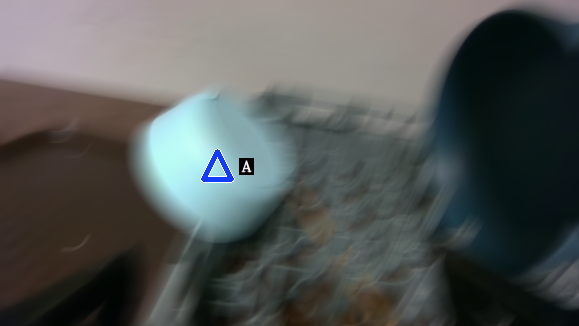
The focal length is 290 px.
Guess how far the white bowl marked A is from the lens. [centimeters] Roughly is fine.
18 centimeters
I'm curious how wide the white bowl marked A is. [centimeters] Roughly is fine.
10 centimeters
